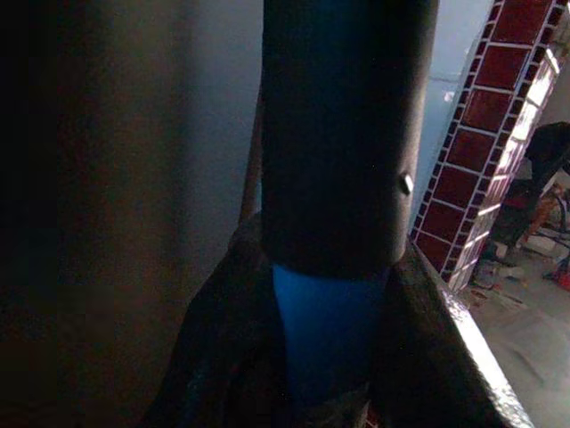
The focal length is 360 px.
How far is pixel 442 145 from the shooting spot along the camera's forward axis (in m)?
0.454

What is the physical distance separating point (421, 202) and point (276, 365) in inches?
18.02

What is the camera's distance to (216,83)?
531mm

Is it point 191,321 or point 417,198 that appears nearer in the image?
point 191,321

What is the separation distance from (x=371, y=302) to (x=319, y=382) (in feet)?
0.055

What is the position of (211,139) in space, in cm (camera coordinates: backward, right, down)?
(-56.3, -11.3, -10.9)

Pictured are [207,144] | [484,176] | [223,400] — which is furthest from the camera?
[207,144]

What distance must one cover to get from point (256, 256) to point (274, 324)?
12 millimetres

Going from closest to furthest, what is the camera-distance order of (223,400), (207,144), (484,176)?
(223,400) < (484,176) < (207,144)

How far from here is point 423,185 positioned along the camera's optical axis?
0.479 m

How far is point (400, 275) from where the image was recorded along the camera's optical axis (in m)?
0.064

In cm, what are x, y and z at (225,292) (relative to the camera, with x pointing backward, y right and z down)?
(-6.2, -1.0, 1.4)

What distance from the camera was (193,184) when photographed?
0.567m

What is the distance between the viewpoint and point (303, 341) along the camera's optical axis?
0.060 meters

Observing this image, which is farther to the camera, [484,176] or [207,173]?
[207,173]

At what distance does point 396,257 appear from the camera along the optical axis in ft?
0.203

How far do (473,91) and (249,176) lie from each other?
377mm

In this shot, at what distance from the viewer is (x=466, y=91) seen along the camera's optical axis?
1.428 ft

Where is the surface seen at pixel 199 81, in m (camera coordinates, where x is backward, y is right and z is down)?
(-0.510, -0.119, -0.180)

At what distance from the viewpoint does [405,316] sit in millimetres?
61

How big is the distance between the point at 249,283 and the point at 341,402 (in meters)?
0.027

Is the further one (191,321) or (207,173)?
(207,173)

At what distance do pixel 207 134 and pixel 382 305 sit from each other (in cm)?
52.5
